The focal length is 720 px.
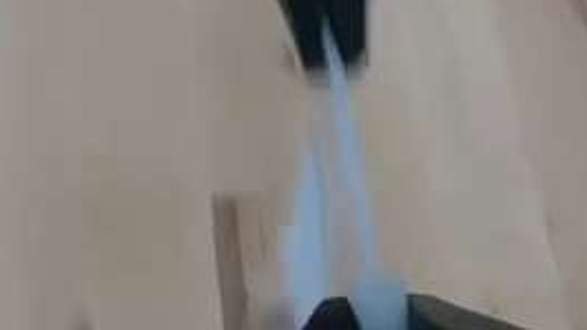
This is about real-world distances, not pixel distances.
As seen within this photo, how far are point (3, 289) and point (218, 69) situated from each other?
4.66 inches

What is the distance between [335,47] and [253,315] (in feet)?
0.501

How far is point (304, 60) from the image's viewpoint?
0.128 metres

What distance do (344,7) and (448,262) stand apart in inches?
6.64

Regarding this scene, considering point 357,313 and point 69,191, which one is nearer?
point 357,313

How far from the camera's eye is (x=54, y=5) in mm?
301

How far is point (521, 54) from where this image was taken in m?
0.315

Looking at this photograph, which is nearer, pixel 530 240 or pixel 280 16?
pixel 530 240

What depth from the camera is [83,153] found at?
10.90 inches

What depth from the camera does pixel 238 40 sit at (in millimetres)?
303

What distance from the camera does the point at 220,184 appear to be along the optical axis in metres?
0.277

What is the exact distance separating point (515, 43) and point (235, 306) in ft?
0.551

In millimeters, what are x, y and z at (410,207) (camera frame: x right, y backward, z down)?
(46, -282, 17)

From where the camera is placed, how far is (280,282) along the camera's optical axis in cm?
26.5

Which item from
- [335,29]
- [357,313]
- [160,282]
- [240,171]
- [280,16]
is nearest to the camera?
[357,313]

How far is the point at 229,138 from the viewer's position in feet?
0.937

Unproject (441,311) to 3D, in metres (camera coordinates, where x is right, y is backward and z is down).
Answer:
(0.020, -0.095, 0.020)

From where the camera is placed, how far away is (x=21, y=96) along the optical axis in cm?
28.4

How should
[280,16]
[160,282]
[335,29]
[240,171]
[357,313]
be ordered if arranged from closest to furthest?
[357,313]
[335,29]
[160,282]
[240,171]
[280,16]

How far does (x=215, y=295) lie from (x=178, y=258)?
2.0 centimetres

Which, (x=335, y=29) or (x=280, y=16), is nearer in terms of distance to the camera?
(x=335, y=29)

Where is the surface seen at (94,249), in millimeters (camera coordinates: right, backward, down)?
(-73, -263, 31)

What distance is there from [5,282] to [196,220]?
0.234ft
